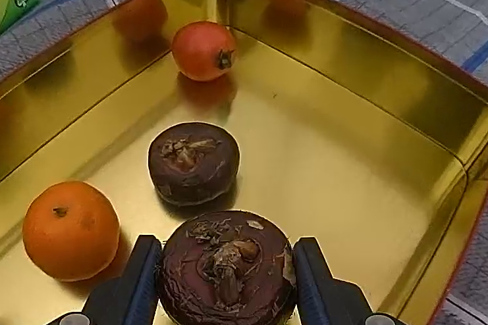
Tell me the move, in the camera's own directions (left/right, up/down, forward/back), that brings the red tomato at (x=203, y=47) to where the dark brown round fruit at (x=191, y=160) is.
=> Left: 0.1in, then down: 2.1in, then back: 1.4in
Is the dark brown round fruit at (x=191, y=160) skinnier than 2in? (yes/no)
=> Yes
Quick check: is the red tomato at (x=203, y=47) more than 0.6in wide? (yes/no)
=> Yes
